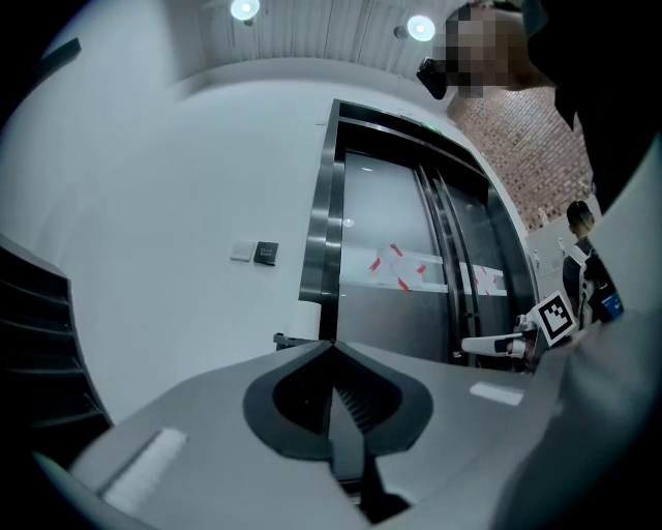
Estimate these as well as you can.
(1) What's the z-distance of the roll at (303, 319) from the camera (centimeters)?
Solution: That's 44.9 cm.
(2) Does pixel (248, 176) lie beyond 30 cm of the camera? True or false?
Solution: True.
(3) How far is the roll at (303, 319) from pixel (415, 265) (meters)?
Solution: Straight line: 0.758 m.
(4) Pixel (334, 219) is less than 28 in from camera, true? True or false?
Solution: False.
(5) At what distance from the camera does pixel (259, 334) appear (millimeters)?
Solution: About 495 mm from the camera.
